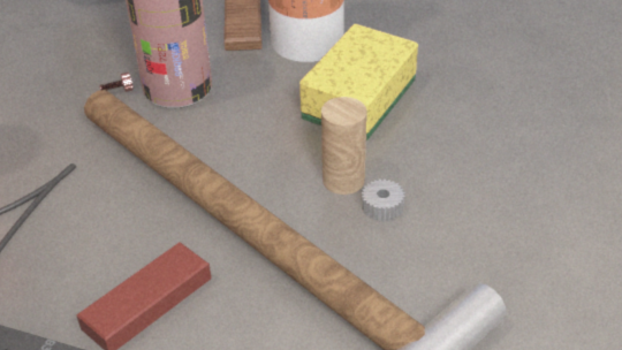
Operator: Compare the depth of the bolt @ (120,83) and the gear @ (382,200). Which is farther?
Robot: The bolt is the more distant one.
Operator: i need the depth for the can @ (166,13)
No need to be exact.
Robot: The depth is 63 centimeters.
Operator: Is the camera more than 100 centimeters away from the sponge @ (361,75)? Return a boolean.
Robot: False
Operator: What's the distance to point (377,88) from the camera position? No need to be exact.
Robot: It's roughly 65 centimeters from the lens.
